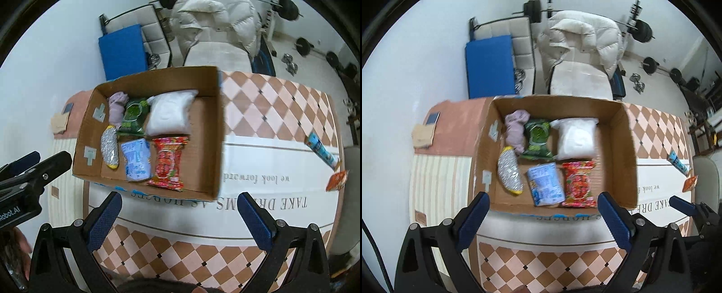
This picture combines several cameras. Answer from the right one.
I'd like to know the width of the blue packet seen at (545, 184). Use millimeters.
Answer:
73
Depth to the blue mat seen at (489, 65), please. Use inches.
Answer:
26.0
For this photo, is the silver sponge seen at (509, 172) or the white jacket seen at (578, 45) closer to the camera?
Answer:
silver sponge
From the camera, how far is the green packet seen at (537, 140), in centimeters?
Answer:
32.5
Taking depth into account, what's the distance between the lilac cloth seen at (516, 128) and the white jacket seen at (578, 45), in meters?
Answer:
0.858
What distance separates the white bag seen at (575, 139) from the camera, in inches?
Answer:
12.3
